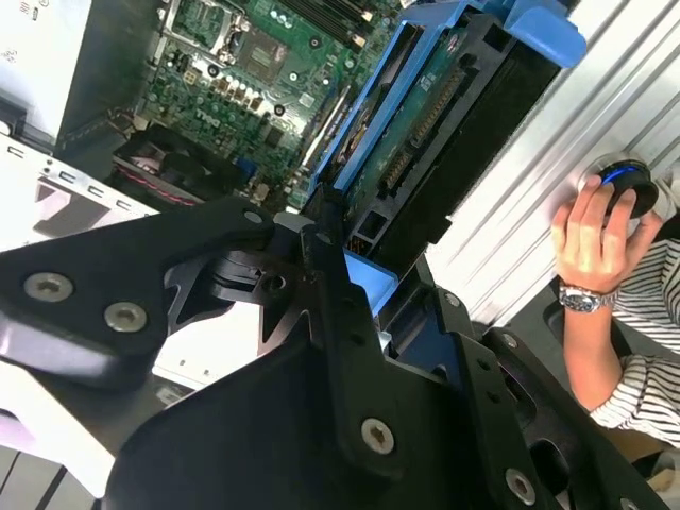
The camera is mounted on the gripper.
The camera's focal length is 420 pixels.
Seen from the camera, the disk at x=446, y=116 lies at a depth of 0.114 m.
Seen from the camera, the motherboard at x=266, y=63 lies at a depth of 0.416 m.
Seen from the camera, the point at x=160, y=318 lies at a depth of 0.070 m.
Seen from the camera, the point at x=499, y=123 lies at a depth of 0.111 m.
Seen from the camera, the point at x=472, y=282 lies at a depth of 0.576 m.
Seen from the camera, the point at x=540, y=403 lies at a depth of 0.101 m.
